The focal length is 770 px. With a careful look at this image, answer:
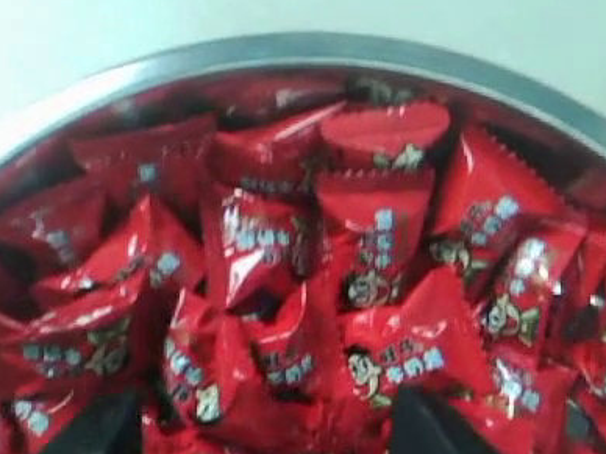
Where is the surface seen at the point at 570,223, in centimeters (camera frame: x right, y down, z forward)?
(6.5, -0.1, 19.1)

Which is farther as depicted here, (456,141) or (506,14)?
(506,14)

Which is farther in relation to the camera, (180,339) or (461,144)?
(461,144)

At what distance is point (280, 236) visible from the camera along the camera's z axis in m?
0.19

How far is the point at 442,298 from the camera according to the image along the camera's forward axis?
0.18 meters

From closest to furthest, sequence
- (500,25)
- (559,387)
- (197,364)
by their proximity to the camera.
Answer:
(197,364), (559,387), (500,25)

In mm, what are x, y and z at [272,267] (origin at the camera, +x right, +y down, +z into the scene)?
(-7, 10, 184)

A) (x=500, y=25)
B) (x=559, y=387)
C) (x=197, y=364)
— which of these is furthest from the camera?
(x=500, y=25)

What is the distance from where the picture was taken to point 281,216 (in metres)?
0.19

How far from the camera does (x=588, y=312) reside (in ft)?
0.63

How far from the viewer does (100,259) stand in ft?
0.57

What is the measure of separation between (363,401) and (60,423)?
0.07m

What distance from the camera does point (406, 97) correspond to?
0.19m

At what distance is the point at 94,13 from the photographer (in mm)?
221

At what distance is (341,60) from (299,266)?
0.05 m

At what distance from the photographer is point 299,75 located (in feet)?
0.60

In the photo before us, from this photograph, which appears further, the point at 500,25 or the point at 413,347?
the point at 500,25

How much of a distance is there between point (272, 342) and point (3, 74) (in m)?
0.11

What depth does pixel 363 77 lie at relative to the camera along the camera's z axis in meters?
0.18

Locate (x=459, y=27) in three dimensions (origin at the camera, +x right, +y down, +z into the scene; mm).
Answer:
(45, -58, 225)

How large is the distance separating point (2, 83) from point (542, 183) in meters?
0.15

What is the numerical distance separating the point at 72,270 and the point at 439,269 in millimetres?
90

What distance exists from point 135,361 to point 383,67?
8.8cm
